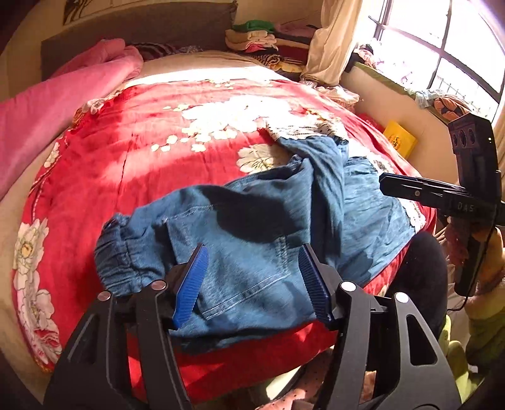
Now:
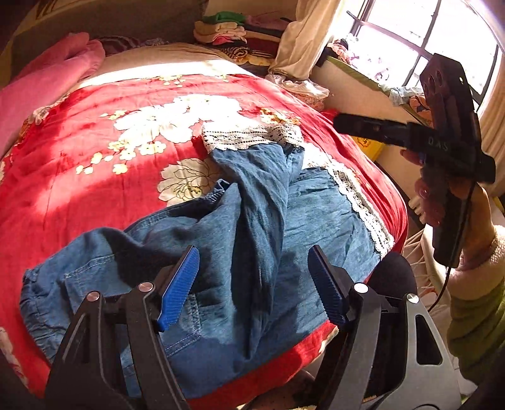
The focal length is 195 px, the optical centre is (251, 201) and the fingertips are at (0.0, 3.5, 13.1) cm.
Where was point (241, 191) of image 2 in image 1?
[312, 163]
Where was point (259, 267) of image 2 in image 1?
[331, 218]
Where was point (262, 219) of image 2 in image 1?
[330, 184]
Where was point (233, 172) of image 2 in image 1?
[302, 152]
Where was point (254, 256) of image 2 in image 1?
[327, 209]
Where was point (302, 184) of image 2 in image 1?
[351, 167]
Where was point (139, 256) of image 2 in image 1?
[238, 206]
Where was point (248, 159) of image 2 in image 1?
[309, 145]
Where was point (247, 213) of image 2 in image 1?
[318, 179]
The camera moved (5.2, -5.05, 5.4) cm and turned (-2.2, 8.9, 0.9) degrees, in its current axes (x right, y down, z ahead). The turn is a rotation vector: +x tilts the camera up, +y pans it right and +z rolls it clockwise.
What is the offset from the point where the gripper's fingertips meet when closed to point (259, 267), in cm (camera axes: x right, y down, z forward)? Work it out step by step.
Match in image 1: (331, 218)
Lens distortion: small
Without the rotation = (331, 218) rotated by (2.2, -8.9, -0.9) degrees = (298, 209)
Parallax in y = 209 − 267 = -58 px
Pixels from centre = 209 − 201 = 8 px
Depth = (focal length × move down − pixels from centre × move ahead) ÷ parallax = (195 × (-5.05) − 8 × 5.4) ÷ (-58) = (-984.75 − 43.2) ÷ (-58) = -1027.95 ÷ (-58) = 17.7 cm
Right of the camera ≈ 0.7 cm
Down from the camera ≈ 6.3 cm
Offset = (right, down, depth) − fingertips = (0.7, 6.3, 17.7) − (0.0, 3.5, 13.1) = (0.7, 2.8, 4.6) cm
Would the fingertips close on that exact spot? no
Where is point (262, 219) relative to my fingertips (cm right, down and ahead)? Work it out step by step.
Match in image 1: (330, 184)
Lens distortion: small
Without the rotation = (330, 184) rotated by (2.2, -8.9, -0.9) degrees = (296, 176)
Parallax in y = 176 − 219 = -43 px
Pixels from centre = 176 − 201 = -25 px
Depth = (focal length × move down − pixels from centre × move ahead) ÷ parallax = (195 × (-5.05) − (-25) × 5.4) ÷ (-43) = (-984.75 − (-135)) ÷ (-43) = -849.75 ÷ (-43) = 19.8 cm
Right of the camera = (x − centre x) × depth ÷ focal length = (262 − 251) × 19.8 ÷ 195 = 1.1 cm
Down from the camera = (y − centre y) × depth ÷ focal length = (219 − 201) × 19.8 ÷ 195 = 1.8 cm
Offset = (right, down, depth) − fingertips = (1.1, 1.8, 19.8) − (0.0, 3.5, 13.1) = (1.1, -1.7, 6.7) cm
Would the fingertips close on that exact spot? no
